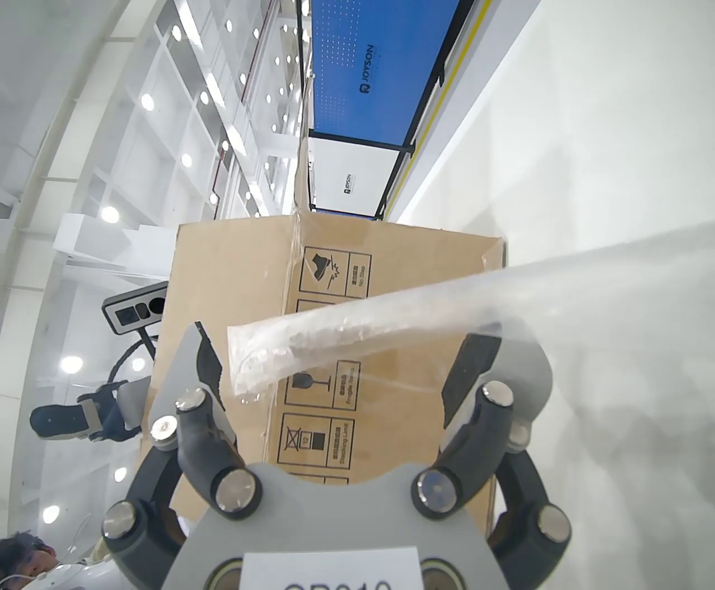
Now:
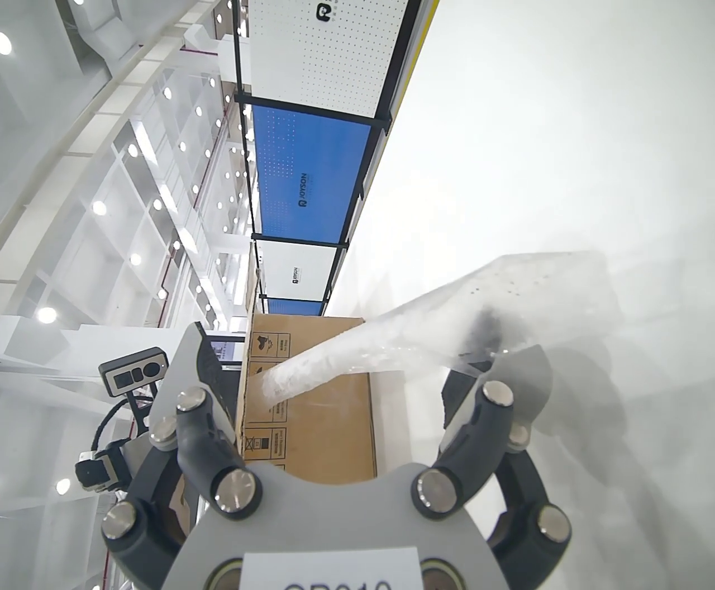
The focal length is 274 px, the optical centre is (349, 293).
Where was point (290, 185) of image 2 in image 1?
[348, 67]
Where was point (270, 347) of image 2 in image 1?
[331, 275]
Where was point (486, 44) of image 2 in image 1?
out of view
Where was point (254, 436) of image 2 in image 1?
[302, 427]
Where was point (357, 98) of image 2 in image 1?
out of view
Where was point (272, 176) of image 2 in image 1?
[327, 55]
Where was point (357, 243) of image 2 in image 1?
[482, 110]
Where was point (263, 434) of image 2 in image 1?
[317, 426]
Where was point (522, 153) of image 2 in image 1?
out of view
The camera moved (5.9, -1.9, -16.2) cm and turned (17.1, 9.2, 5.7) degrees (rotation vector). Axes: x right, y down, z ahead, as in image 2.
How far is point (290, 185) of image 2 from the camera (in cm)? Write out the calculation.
Same point in image 1: (348, 67)
Lens distortion: too large to triangulate
Depth by eye ≈ 224.8 cm
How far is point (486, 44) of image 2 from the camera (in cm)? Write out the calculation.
Same point in image 1: out of view, so can't triangulate
Depth by eye ≈ 15.1 cm
